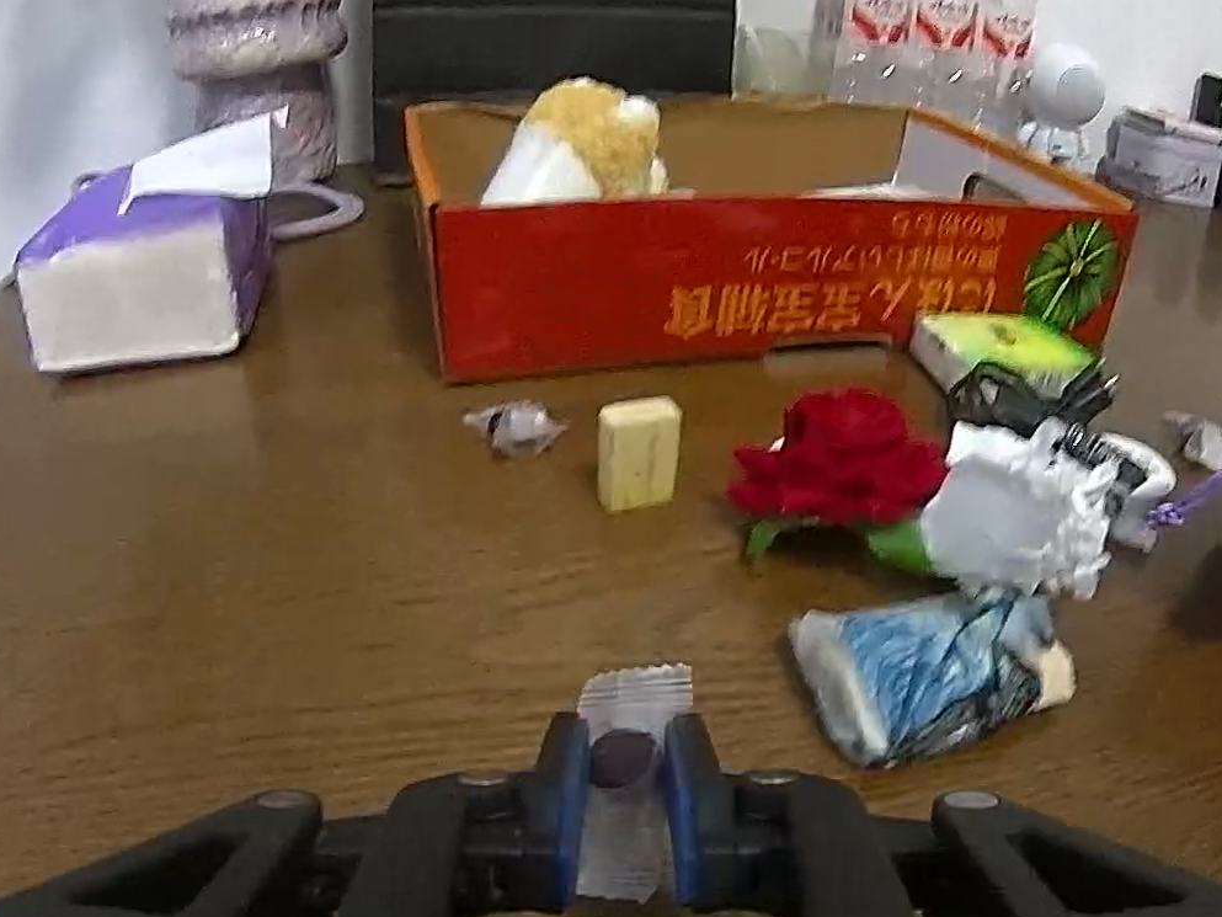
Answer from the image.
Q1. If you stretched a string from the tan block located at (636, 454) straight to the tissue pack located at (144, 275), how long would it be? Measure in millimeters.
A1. 230 millimeters.

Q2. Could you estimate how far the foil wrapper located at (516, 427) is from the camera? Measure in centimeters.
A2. 29.8 centimeters.

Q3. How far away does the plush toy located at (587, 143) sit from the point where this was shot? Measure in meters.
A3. 0.361 meters.

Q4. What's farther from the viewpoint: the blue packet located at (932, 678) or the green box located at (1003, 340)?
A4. The green box.

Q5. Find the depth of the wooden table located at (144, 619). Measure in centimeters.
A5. 23.2 centimeters.

